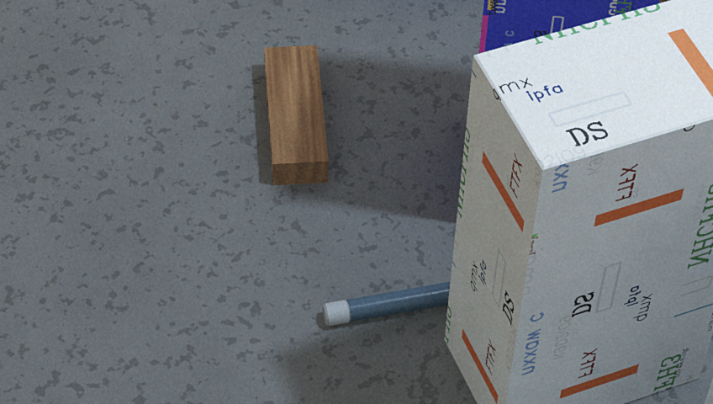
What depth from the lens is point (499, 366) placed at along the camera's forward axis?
0.72 metres

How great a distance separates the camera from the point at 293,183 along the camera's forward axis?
836 millimetres

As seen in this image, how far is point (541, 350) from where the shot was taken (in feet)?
2.30

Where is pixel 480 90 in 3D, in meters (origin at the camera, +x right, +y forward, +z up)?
(0.045, 0.645, 0.041)

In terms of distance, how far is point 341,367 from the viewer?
0.77 metres

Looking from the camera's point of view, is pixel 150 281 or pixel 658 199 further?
pixel 150 281

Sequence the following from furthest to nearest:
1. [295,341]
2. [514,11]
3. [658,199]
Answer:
[295,341] > [514,11] > [658,199]

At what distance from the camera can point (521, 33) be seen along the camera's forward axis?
28.50 inches

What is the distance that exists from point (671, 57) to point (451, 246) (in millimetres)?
201

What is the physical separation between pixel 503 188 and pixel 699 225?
0.08 m

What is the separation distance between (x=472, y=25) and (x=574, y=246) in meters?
0.28

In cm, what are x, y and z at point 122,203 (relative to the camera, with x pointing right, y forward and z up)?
(-11.0, 82.8, -0.1)

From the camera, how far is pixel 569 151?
613 millimetres

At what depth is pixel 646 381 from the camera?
0.76 metres

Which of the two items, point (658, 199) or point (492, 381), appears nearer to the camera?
point (658, 199)

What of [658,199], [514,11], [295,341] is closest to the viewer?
[658,199]

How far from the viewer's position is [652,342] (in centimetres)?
73.1

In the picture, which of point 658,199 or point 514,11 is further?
point 514,11

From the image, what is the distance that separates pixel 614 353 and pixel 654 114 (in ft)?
0.45

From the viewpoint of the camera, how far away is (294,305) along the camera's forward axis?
793 mm

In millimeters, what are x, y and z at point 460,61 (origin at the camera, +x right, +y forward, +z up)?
(52, 890, 71)

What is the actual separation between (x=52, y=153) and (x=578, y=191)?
0.32 meters

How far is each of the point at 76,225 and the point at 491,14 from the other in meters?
0.23
